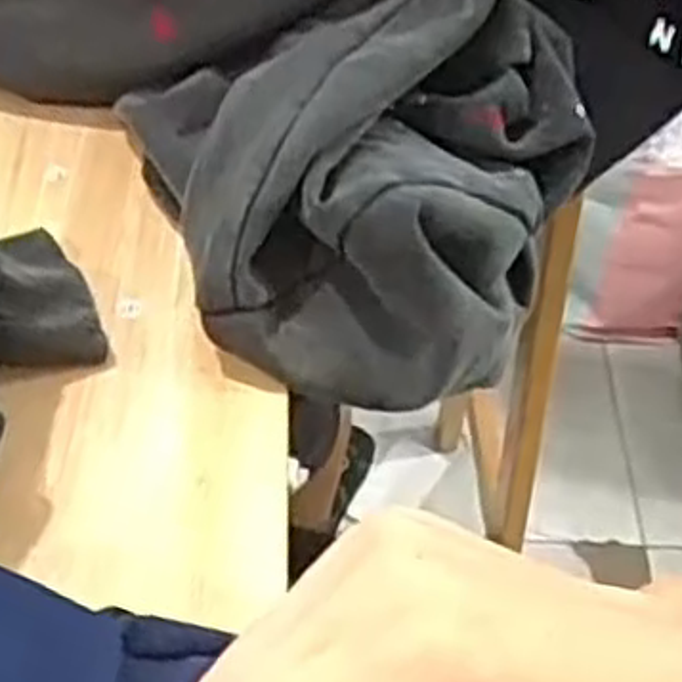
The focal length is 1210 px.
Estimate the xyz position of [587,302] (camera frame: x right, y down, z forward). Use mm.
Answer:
(309, -46, 1576)

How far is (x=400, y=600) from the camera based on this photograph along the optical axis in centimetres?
19.2

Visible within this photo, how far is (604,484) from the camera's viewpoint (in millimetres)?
1454

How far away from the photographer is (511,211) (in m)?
0.536

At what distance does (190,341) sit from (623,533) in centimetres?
101.0

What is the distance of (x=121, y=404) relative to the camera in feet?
1.634

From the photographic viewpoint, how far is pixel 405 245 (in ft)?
1.594

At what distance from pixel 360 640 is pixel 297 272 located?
0.346 metres

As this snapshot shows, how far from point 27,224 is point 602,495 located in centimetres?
102.3

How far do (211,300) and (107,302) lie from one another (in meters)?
0.059

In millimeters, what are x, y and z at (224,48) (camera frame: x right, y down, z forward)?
(-56, -139, 584)

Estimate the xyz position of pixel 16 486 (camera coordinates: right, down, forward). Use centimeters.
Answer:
(-12.8, 5.7, 46.4)

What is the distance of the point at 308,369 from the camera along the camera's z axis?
50.9 centimetres

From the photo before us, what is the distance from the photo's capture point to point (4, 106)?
601 millimetres

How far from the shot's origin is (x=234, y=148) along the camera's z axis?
508mm

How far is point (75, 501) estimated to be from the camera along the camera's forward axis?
46.4 centimetres

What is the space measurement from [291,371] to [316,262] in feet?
0.165

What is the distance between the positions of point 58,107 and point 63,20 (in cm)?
4.3
